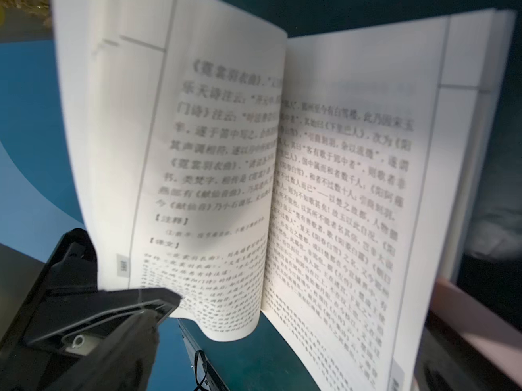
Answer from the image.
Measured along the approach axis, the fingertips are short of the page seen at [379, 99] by 32 mm.
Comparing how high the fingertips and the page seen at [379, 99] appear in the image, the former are lower.
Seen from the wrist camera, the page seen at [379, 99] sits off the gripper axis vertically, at 71 mm up.
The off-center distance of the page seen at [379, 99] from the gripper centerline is 31 mm right.
